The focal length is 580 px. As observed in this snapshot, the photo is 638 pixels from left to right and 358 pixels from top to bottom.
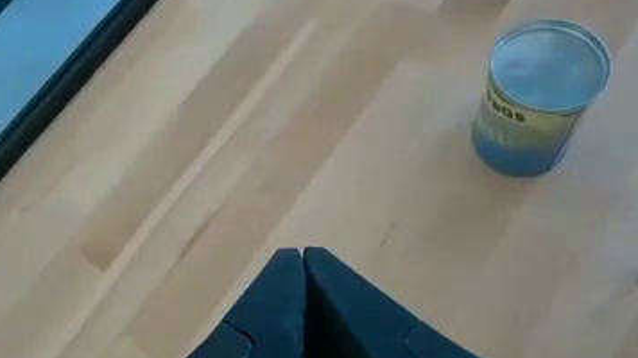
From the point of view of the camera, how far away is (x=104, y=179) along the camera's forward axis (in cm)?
48.8

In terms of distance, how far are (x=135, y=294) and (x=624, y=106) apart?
0.400 meters

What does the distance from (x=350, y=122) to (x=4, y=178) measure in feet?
1.042

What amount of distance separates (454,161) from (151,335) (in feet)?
0.877

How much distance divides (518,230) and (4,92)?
1.622m

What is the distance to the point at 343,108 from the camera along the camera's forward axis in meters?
0.491

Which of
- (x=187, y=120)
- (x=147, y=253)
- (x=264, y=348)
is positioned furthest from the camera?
(x=187, y=120)

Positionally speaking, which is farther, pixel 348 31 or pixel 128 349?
pixel 348 31

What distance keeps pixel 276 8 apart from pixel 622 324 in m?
0.373

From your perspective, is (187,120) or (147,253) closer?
(147,253)

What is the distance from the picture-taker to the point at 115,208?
476mm

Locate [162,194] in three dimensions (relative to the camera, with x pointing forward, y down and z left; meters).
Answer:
(0.477, 0.013, 0.133)

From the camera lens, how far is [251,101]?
19.82 inches

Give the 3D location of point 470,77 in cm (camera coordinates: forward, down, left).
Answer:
(48.9, -8.2, -12.0)

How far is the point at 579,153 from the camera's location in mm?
455

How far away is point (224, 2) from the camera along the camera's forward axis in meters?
0.550

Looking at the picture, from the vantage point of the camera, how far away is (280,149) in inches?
18.99

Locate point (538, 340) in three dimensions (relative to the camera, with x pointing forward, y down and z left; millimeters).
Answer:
(406, 107, -143)

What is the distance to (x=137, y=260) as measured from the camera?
0.456 meters

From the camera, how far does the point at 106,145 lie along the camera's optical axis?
1.646 feet

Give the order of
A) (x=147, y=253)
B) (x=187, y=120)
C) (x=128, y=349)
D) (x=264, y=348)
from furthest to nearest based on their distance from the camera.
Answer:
(x=187, y=120), (x=147, y=253), (x=128, y=349), (x=264, y=348)

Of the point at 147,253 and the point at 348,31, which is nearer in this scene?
the point at 147,253
